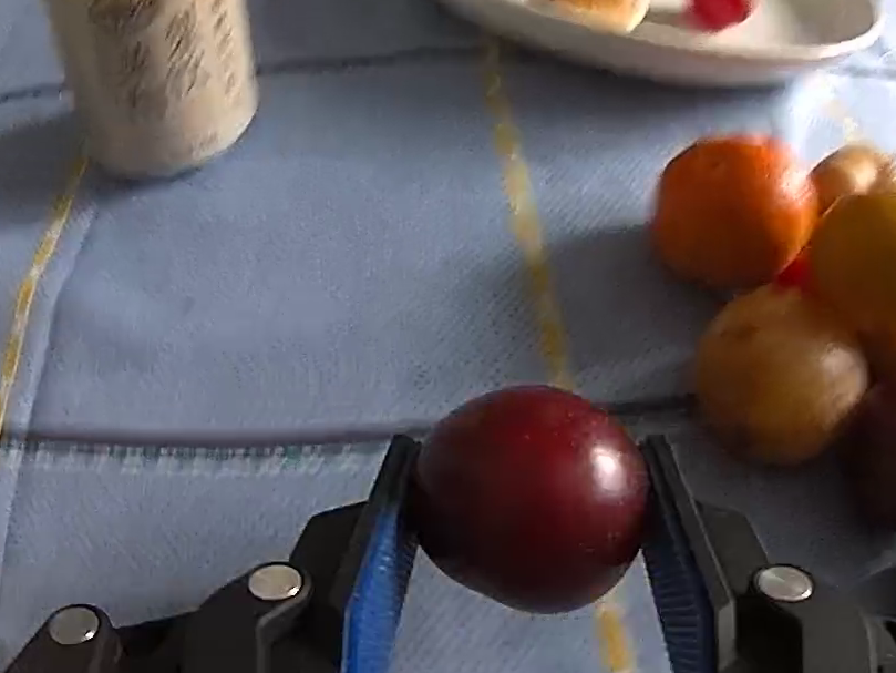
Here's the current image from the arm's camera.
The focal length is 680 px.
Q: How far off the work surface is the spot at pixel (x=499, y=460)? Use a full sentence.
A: The spot at pixel (x=499, y=460) is 58 mm above the work surface.
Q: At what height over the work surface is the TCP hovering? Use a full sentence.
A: To bring its tips level with the work surface, the hand must descend 28 mm.
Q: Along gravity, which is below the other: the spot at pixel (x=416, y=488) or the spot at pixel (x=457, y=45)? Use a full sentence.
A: Of the spot at pixel (x=416, y=488) and the spot at pixel (x=457, y=45), the spot at pixel (x=457, y=45) is lower.
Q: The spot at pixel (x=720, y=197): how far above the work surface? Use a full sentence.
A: The spot at pixel (x=720, y=197) is 34 mm above the work surface.
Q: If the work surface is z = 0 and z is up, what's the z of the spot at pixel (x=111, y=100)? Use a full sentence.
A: The spot at pixel (x=111, y=100) is 36 mm above the work surface.
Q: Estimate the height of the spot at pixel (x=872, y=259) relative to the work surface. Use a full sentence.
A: Relative to the work surface, the height of the spot at pixel (x=872, y=259) is 50 mm.
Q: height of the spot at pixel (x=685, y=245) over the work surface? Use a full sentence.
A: Relative to the work surface, the height of the spot at pixel (x=685, y=245) is 19 mm.
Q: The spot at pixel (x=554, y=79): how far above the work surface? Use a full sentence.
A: The spot at pixel (x=554, y=79) is 0 mm above the work surface.
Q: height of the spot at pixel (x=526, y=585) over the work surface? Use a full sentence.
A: Relative to the work surface, the height of the spot at pixel (x=526, y=585) is 47 mm.
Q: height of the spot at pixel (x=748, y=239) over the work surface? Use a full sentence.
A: The spot at pixel (x=748, y=239) is 28 mm above the work surface.
